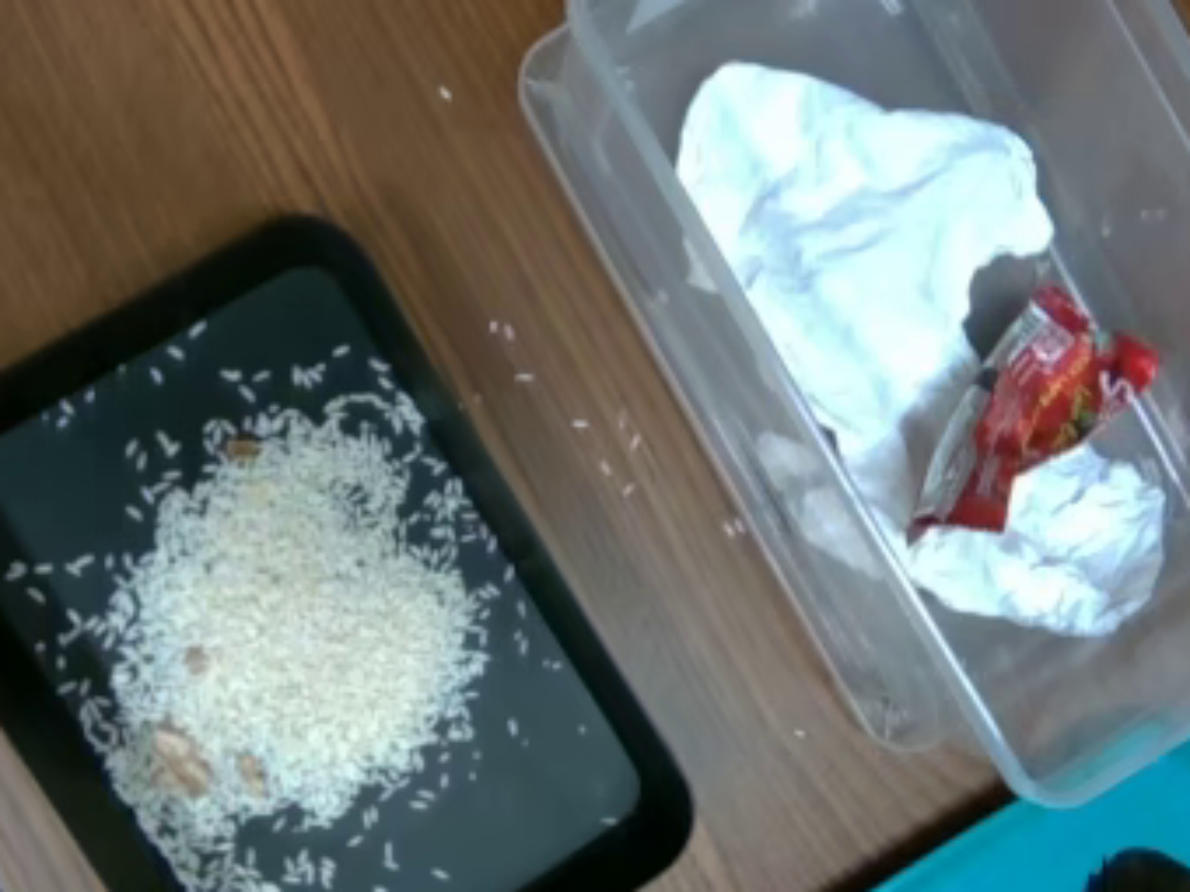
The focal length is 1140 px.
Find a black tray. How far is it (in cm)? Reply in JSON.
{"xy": [1, 484], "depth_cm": 40.8}
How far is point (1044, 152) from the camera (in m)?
0.465
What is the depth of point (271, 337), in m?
0.425
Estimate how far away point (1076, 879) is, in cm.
47.8
